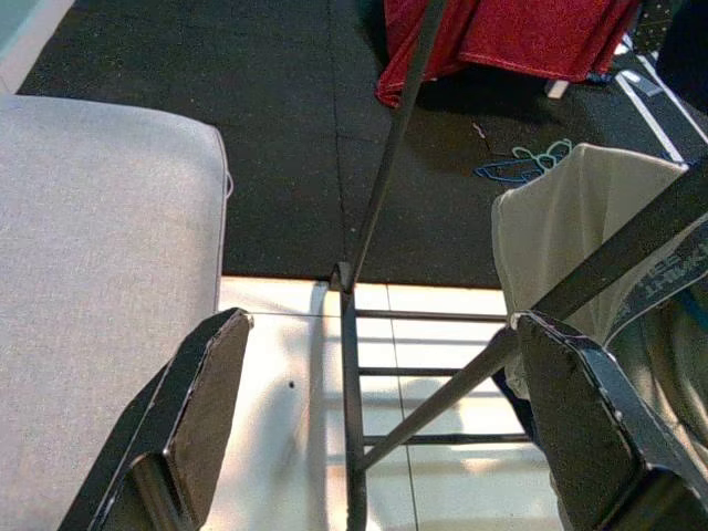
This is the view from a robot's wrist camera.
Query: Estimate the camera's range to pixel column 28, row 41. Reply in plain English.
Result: Estimated at 118 centimetres.
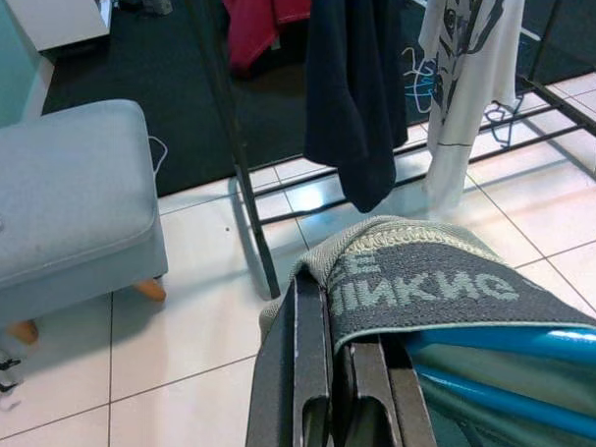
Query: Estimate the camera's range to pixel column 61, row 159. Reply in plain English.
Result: Estimated at 91 centimetres.
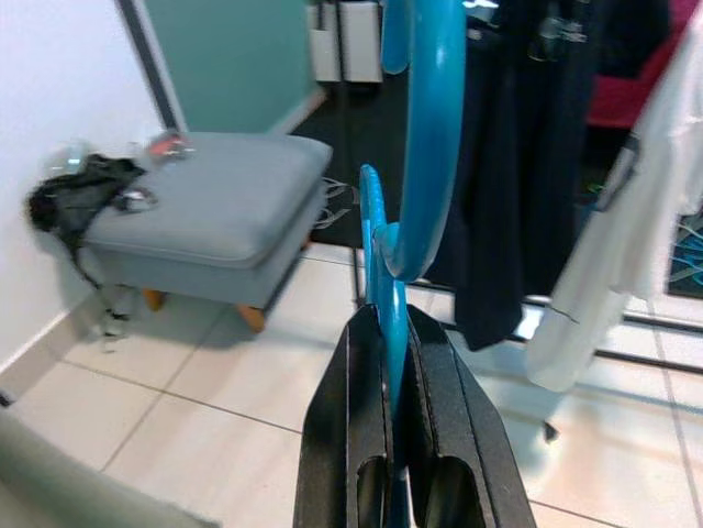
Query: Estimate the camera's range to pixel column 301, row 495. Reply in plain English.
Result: Estimated at 6 centimetres.
